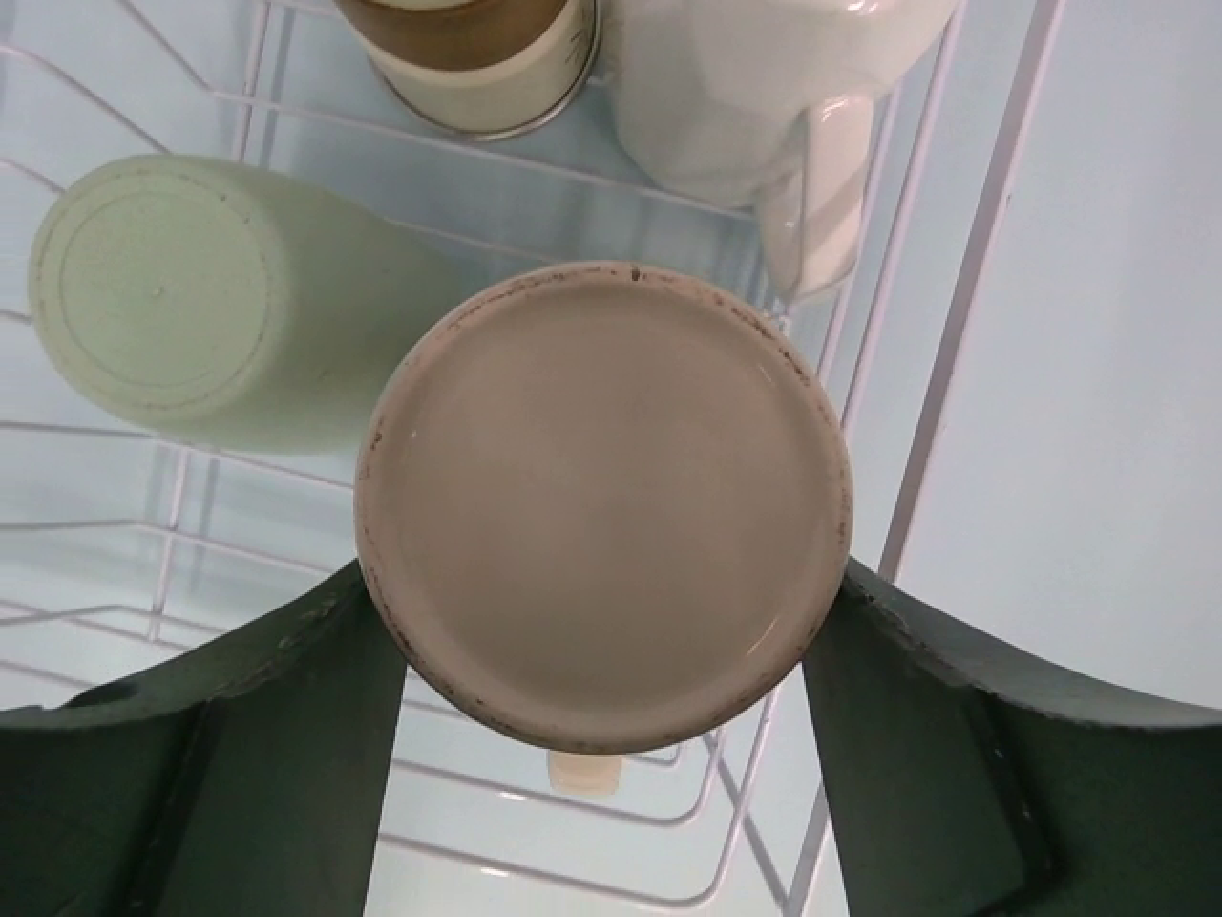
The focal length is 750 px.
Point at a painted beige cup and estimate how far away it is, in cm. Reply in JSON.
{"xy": [604, 488], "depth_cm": 11.3}
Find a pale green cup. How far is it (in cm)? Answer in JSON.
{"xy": [231, 306], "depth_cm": 14.5}
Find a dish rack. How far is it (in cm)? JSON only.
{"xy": [146, 543], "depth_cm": 28.1}
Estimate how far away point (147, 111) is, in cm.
26.2
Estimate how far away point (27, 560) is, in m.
0.283
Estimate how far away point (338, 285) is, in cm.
16.3
